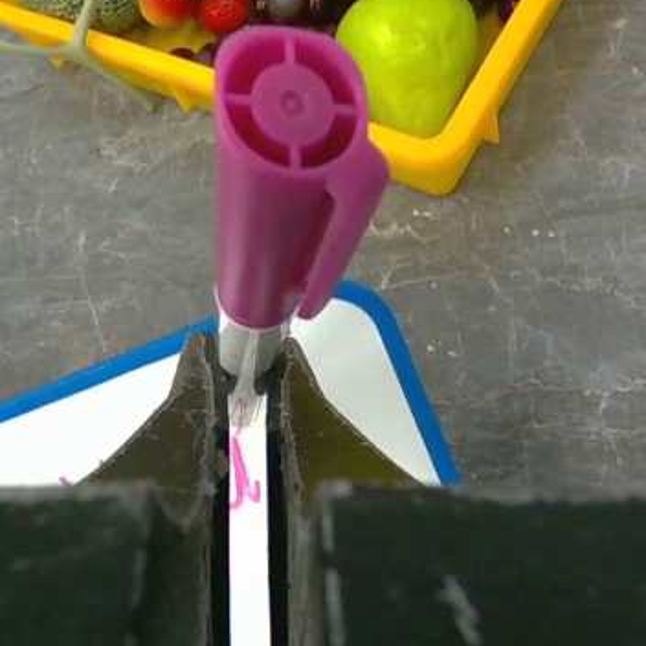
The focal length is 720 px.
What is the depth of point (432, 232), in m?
0.370
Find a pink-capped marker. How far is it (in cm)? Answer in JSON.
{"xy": [303, 175], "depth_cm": 5.5}
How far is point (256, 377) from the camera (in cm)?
12.1
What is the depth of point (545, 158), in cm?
36.6
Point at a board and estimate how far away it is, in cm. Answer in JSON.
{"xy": [41, 439], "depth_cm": 22.4}
